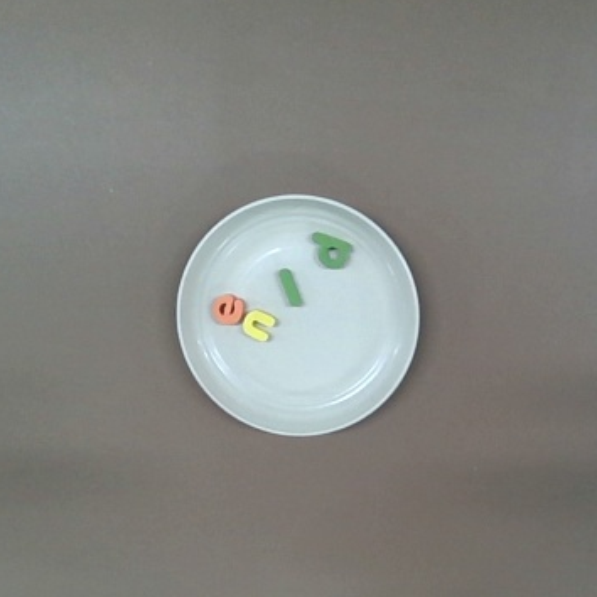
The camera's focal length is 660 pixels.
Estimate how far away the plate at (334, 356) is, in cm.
53.7
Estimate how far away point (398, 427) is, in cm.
57.9
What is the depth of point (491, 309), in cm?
55.1
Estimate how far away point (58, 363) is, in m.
0.57
